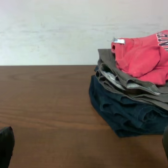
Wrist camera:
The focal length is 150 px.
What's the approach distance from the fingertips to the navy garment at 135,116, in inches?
6.8 inches
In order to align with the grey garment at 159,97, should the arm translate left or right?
right
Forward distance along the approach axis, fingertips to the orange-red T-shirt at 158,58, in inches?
9.4 inches
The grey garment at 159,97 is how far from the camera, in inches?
11.5 inches
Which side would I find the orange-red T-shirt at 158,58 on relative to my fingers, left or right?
right
